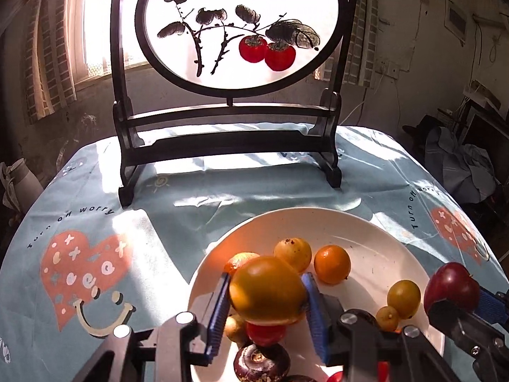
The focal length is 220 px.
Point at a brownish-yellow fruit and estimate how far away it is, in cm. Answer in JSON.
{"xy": [266, 290], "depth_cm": 9.3}
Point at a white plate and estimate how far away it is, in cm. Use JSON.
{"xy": [382, 262], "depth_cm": 23.4}
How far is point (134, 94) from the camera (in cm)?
67.6
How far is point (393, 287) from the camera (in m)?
0.19
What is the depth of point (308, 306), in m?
0.10
